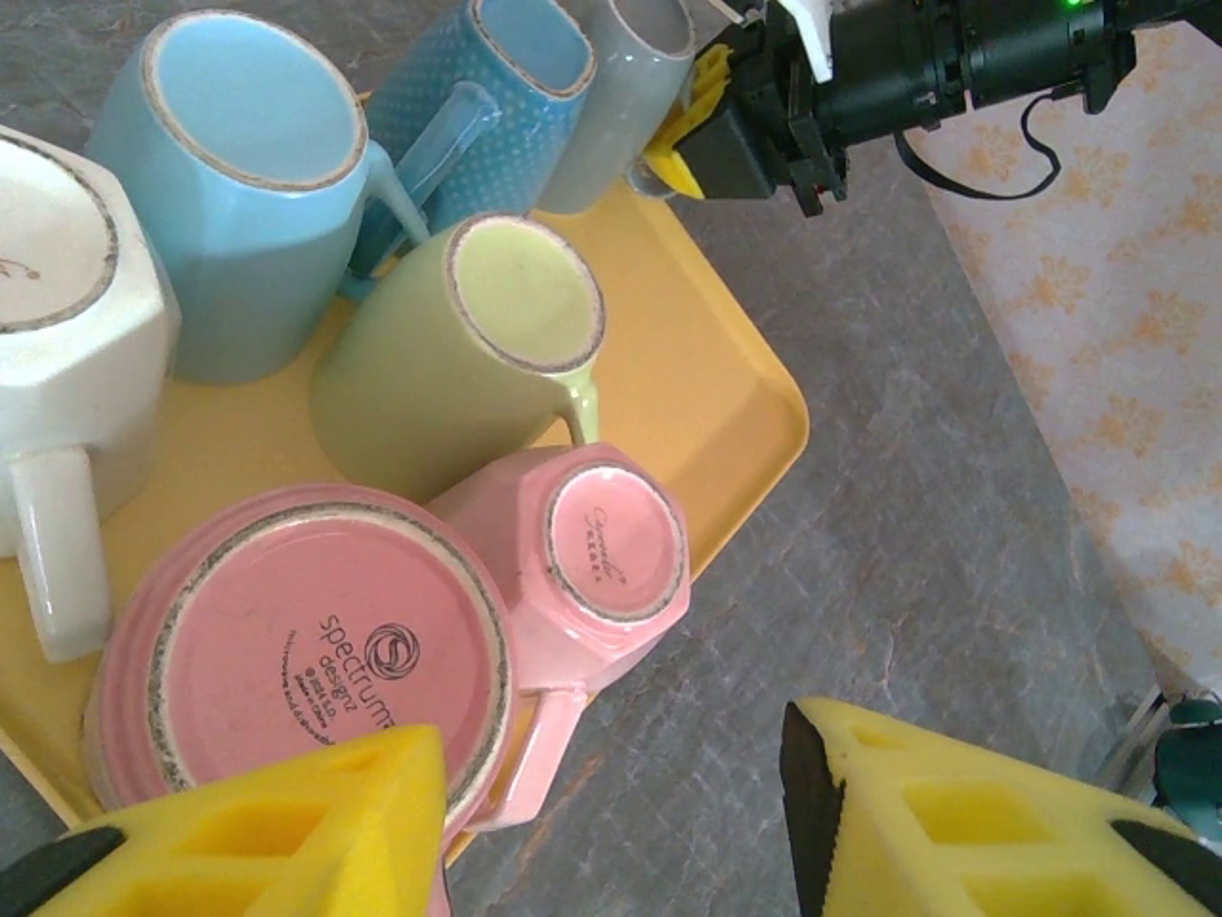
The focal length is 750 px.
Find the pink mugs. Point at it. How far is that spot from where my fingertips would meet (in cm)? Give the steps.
Where the fingertips would meet: pixel (611, 738), depth ≈ 9.4 cm
Pink mugs: pixel (316, 660), depth ≈ 15.6 cm
Ahead = object depth - fingertip depth = 15.6 - 9.4 = 6.2 cm
Right of the fingertips ≈ -6.1 cm
Down from the fingertips ≈ 0.7 cm
Total distance = sqrt(ahead^2 + right^2 + down^2) = sqrt(6.2^2 + (-6.1)^2 + 0.7^2) = 8.7 cm
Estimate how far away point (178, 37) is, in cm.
19.3
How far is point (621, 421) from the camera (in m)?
0.376
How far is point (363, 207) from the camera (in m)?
0.258
